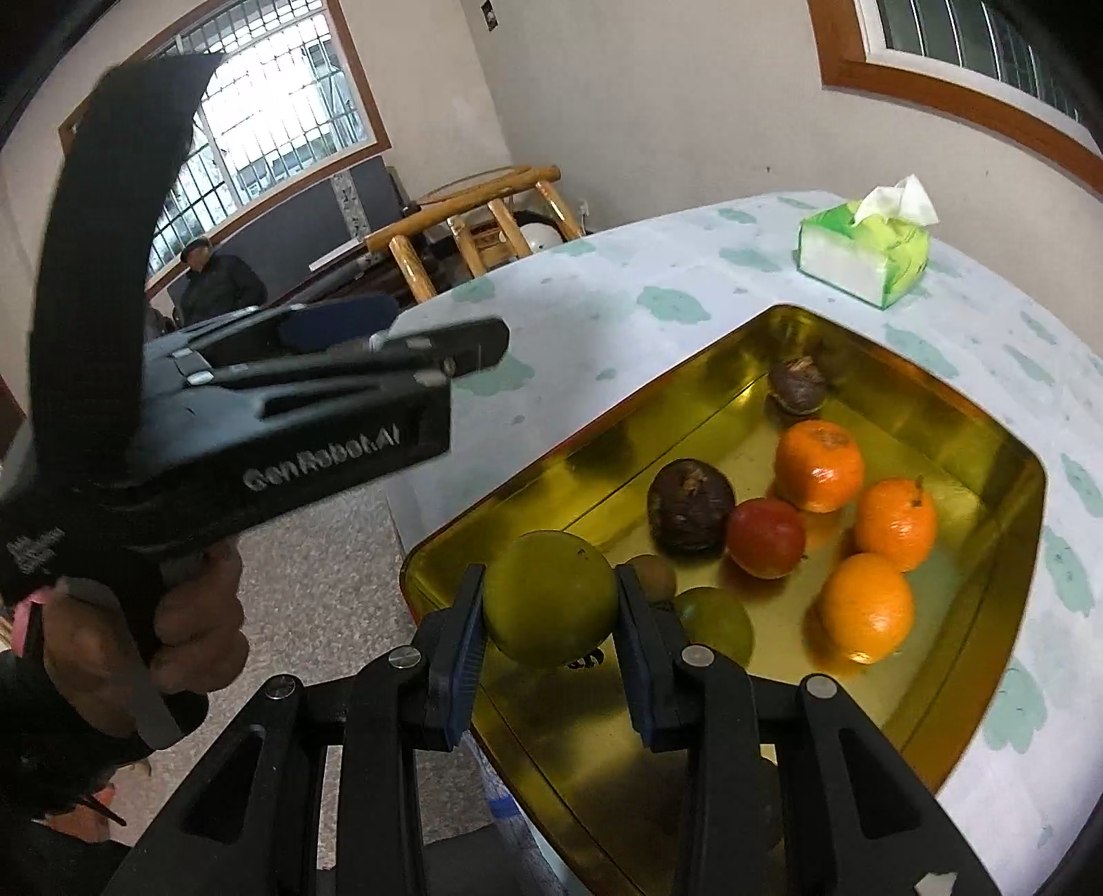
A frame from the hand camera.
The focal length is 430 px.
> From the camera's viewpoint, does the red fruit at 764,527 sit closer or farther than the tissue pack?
closer
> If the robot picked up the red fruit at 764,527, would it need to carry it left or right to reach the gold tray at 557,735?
left
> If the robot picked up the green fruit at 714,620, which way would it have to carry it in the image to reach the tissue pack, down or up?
up
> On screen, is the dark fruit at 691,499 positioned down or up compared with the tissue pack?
down
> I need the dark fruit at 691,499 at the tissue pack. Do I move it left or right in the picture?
right
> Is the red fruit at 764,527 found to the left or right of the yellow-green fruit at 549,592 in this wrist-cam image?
right
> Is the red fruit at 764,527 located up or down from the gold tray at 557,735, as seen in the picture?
up
